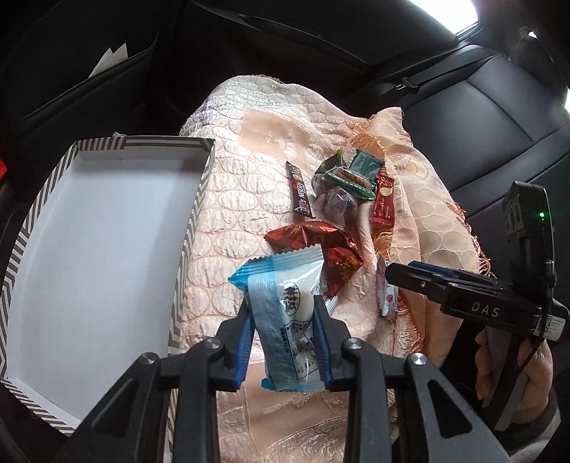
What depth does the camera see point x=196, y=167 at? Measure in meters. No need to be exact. 0.24
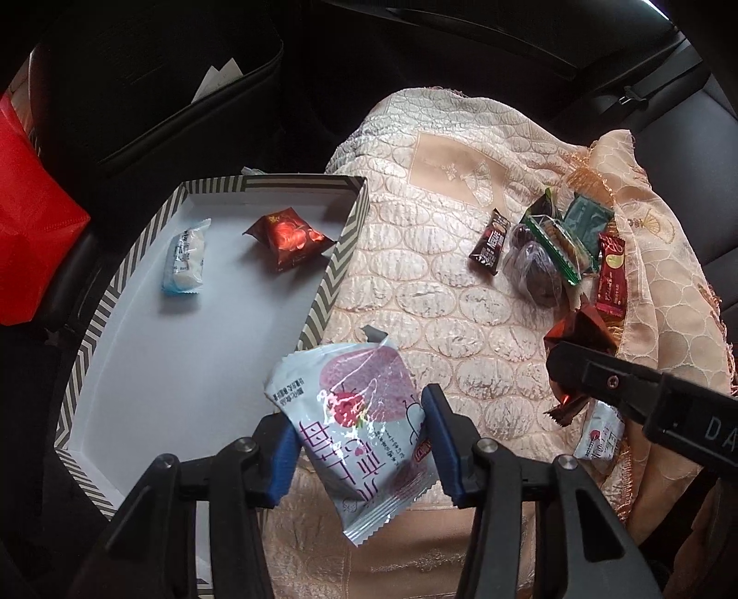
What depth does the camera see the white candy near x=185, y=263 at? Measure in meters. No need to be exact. 0.21
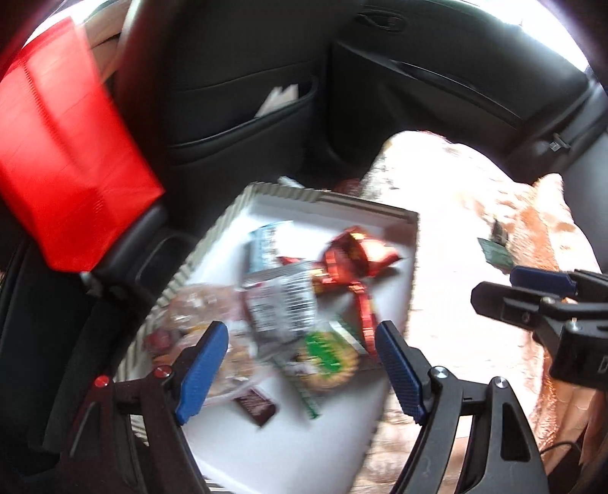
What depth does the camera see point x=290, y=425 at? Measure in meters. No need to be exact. 0.16
